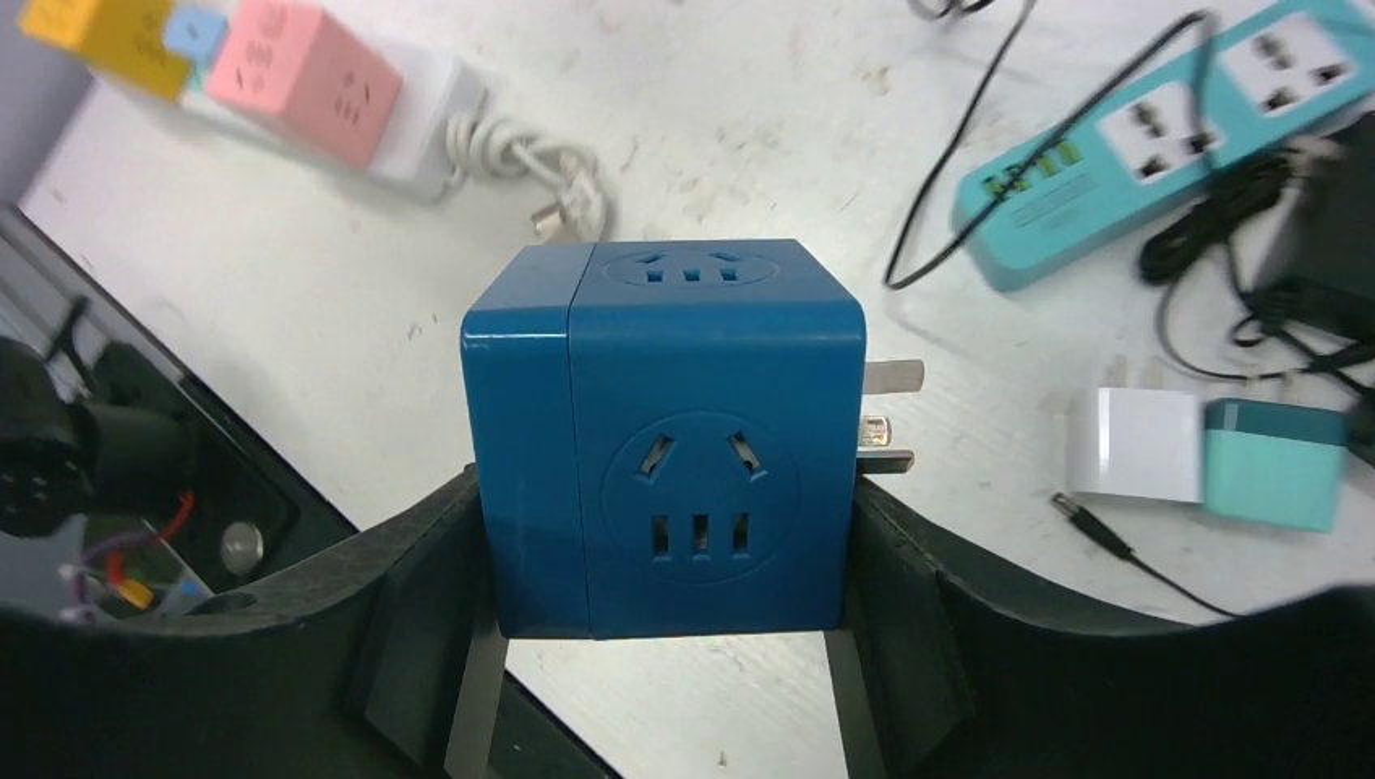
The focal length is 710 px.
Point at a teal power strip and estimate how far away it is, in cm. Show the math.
Pixel: (1291, 73)
Edge pixels: (1143, 77), (1202, 180)
Span in the image = sqrt((1202 - 1143)**2 + (180 - 77)**2) = 119 px
Actual span ~ 4.9 cm
Depth = focal length * actual span / span in the image = 710 * 4.9 / 119 = 29.2 cm
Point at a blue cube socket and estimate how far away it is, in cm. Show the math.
Pixel: (665, 356)
Edge pixels: (476, 444), (855, 434)
Span in the image = sqrt((855 - 476)**2 + (444 - 434)**2) = 379 px
Actual span ~ 5.6 cm
Depth = focal length * actual span / span in the image = 710 * 5.6 / 379 = 10.5 cm
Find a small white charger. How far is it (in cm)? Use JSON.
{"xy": [1134, 442], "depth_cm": 26.9}
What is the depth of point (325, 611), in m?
0.07
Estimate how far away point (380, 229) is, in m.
0.42
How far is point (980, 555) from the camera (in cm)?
9.3
